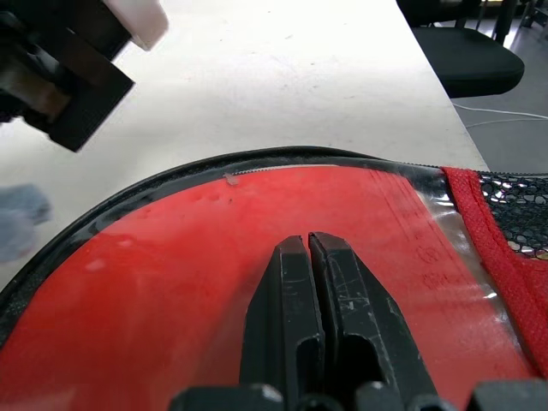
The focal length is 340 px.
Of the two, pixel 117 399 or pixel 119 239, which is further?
pixel 119 239

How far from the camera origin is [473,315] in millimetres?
93

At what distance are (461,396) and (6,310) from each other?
13.3cm

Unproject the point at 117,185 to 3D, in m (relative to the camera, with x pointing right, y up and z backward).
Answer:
(-0.073, 0.011, -0.158)

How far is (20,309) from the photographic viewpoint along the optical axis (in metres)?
0.104

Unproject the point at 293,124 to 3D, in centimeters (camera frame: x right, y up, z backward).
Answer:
(1.1, 4.7, -19.1)

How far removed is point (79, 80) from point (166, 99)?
4.38 inches

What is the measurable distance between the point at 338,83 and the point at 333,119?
46 mm

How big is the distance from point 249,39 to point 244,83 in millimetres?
82

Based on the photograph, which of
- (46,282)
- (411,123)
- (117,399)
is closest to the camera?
(117,399)

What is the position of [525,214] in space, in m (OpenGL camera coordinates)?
(0.090, -0.002, -0.118)

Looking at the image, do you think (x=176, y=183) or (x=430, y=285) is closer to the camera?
(x=430, y=285)

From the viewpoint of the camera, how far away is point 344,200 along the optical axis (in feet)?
0.408

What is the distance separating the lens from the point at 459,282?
0.100m

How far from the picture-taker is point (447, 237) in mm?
111

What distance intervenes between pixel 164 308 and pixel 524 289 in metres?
0.107

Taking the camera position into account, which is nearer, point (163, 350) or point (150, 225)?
point (163, 350)

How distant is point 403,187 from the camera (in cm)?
12.5

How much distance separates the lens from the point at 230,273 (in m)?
0.106

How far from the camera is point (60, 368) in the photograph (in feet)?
0.299

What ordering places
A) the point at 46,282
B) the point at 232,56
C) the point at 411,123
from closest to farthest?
the point at 46,282, the point at 411,123, the point at 232,56

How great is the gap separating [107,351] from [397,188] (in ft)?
0.357

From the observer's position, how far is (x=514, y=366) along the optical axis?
85mm
